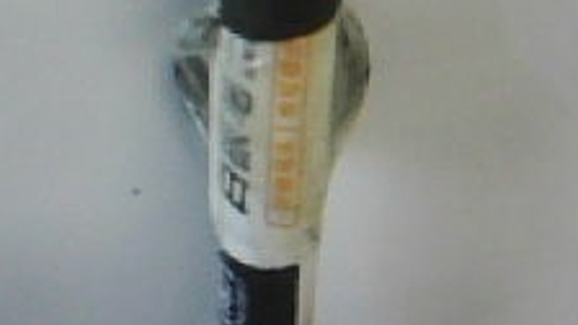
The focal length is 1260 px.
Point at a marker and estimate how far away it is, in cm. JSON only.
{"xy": [274, 63], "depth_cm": 16.9}
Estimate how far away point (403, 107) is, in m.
0.20
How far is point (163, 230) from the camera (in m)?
0.22
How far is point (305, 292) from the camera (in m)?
0.20
